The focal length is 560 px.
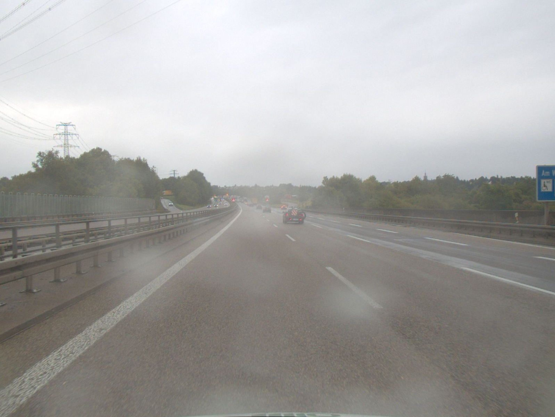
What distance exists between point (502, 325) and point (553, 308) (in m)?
1.97

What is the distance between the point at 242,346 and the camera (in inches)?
253

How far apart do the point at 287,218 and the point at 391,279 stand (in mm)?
38380

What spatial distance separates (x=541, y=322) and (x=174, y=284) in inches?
268

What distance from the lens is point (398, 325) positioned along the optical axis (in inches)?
301

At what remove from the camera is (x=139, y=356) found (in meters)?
6.00

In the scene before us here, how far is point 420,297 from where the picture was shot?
1001 centimetres

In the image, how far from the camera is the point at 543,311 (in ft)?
29.5

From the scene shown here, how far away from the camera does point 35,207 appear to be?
64.9 meters

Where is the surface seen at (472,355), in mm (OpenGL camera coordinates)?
(2115, -1512, -6118)

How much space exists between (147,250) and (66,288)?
31.1ft

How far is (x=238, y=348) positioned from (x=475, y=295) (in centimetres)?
577

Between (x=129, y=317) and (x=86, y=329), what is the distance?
3.30 ft

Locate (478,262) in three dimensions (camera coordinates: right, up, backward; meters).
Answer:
(6.05, -1.53, -17.00)

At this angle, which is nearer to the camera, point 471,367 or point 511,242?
point 471,367

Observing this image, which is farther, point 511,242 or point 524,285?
point 511,242

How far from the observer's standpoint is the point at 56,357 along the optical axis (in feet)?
19.0

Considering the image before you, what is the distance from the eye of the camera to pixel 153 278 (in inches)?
491

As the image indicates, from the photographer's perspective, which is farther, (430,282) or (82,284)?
(430,282)

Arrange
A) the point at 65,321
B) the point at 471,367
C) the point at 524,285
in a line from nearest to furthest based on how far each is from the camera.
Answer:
the point at 471,367 → the point at 65,321 → the point at 524,285

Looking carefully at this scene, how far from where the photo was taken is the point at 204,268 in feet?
48.3

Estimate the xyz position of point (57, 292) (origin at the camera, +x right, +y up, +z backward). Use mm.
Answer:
(-3854, -1404, -9733)

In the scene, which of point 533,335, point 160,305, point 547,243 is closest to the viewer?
point 533,335
